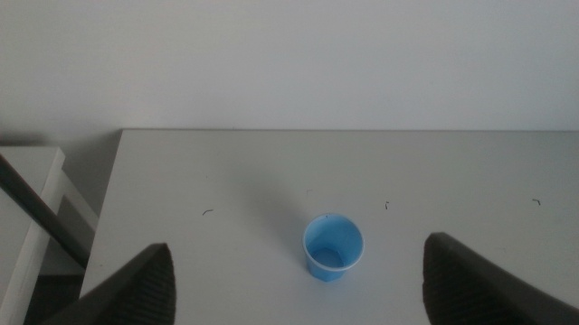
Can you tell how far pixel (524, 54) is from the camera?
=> ~53.5 centimeters
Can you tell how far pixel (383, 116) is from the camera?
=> ~63.3 centimeters
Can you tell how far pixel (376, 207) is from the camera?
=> ~57.8 centimeters
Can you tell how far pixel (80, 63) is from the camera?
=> ~53.1 centimeters
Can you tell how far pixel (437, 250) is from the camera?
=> ~10.8 centimeters
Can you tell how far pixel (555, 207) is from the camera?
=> ~59.4 centimeters
